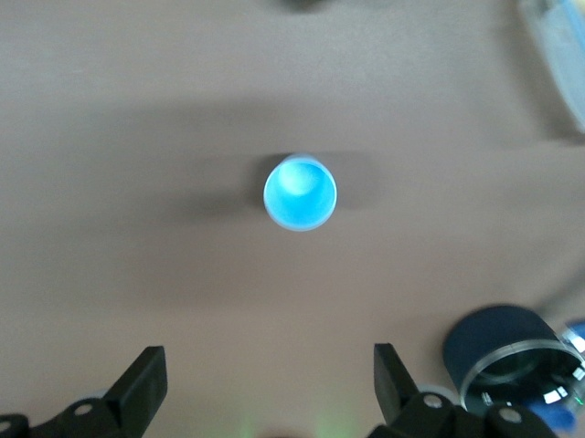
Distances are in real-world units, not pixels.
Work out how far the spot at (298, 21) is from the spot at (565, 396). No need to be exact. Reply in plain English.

It comes to 58 cm.

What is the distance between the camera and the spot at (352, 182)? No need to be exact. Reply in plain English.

Looks like 45 cm.

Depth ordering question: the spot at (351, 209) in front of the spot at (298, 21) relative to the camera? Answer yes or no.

No

